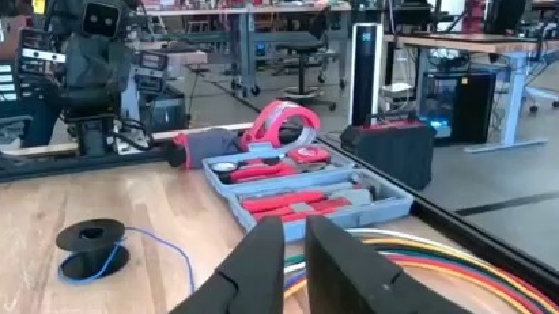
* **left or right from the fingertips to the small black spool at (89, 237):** left
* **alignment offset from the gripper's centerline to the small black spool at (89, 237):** left: 17.8 centimetres, down: 17.1 centimetres
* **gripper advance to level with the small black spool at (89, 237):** 30.1 centimetres
